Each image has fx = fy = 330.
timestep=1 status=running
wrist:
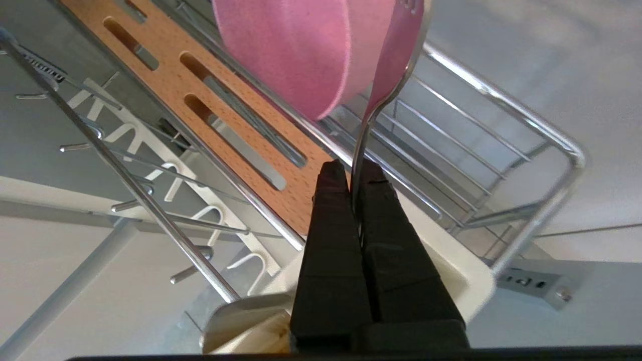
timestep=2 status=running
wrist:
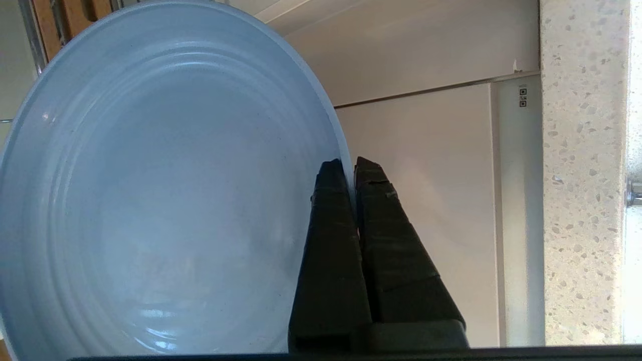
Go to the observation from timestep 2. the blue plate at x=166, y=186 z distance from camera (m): 0.197
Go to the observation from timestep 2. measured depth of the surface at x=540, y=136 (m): 0.218
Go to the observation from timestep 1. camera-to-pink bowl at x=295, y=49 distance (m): 0.238
